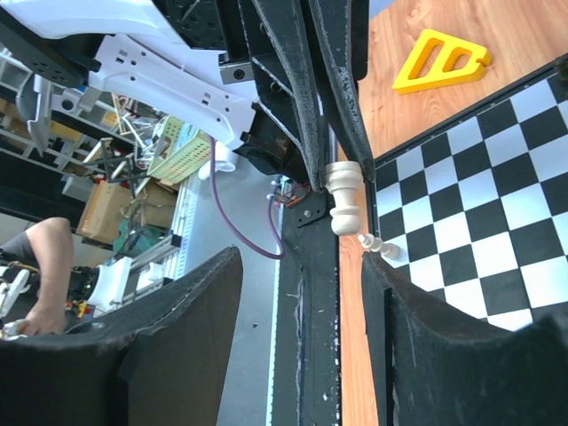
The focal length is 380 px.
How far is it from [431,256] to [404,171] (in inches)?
4.68

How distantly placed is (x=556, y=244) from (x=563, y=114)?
12.5 centimetres

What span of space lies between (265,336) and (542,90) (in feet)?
1.548

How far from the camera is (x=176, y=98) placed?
0.486m

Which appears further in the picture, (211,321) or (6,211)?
(6,211)

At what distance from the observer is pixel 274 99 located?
0.645 feet

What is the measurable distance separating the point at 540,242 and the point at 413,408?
0.309 m

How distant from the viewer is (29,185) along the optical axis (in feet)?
14.159

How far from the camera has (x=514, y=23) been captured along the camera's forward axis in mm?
426

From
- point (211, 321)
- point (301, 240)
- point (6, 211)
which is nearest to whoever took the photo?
point (211, 321)

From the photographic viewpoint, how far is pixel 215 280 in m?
0.109

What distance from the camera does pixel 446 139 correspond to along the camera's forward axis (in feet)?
1.379

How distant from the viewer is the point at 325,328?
1.612ft

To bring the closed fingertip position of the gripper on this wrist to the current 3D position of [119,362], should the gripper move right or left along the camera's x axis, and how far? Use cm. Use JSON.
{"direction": "left", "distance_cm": 3.1}

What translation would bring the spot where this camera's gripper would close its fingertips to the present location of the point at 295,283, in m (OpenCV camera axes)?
(0.011, 0.087, 0.416)

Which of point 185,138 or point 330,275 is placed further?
point 185,138

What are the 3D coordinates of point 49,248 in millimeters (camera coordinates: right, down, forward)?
(-596, 91, 1018)

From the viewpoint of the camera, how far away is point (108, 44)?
45.0 cm

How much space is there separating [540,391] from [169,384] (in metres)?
0.065

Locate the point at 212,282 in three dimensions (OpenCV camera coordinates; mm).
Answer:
(-19, 19, 107)

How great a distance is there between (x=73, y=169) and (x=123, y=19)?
4.887 m

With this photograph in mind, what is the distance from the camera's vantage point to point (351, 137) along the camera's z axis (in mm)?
145

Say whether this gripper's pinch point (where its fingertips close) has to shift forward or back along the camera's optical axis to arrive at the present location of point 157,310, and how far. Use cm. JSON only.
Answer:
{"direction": "back", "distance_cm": 6.1}

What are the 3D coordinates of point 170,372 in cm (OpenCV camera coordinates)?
(-2.2, 3.1, 7.7)

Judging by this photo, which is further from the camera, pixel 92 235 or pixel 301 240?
pixel 92 235

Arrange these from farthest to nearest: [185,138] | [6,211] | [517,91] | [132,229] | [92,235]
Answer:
[6,211]
[92,235]
[132,229]
[185,138]
[517,91]

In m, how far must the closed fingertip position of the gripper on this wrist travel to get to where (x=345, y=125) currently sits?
0.054
